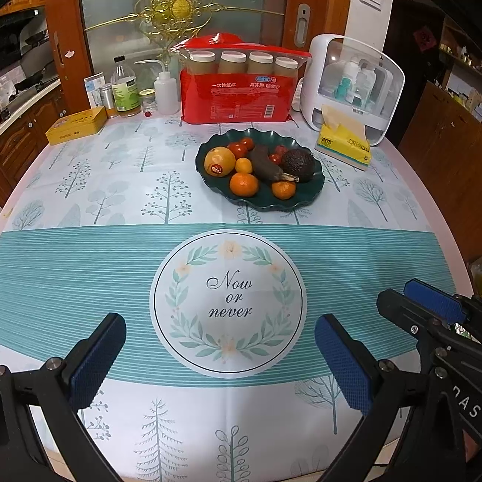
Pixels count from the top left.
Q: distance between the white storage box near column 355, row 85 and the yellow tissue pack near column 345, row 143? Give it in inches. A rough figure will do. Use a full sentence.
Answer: Taking depth into account, the white storage box near column 355, row 85 and the yellow tissue pack near column 345, row 143 are 9 in apart.
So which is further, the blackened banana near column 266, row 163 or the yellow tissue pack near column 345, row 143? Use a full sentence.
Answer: Ranking the blackened banana near column 266, row 163 and the yellow tissue pack near column 345, row 143 by depth, the farther comes out as the yellow tissue pack.
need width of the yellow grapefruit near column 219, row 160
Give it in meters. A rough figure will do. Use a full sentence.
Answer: From the image, the width of the yellow grapefruit near column 219, row 160 is estimated at 0.05 m.
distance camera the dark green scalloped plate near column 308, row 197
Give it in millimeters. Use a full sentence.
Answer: The range from the camera to the dark green scalloped plate near column 308, row 197 is 353 mm.
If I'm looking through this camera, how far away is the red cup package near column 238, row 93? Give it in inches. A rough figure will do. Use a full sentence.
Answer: The estimated depth of the red cup package near column 238, row 93 from the camera is 17 in.
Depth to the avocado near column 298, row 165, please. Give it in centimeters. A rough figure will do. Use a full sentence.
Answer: The avocado near column 298, row 165 has a depth from the camera of 35 cm.
